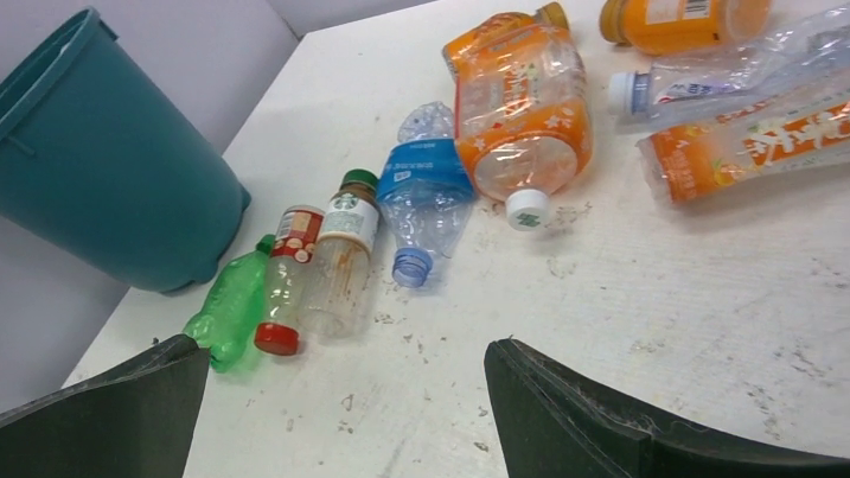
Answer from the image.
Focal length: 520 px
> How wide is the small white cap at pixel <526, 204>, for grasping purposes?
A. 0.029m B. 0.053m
A
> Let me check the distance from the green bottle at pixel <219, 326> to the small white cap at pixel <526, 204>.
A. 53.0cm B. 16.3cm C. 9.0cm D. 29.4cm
D
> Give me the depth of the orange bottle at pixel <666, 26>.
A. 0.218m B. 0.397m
B
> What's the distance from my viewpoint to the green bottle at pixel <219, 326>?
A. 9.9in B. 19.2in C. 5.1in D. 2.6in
B
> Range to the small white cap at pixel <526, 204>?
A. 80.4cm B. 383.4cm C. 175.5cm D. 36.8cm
D
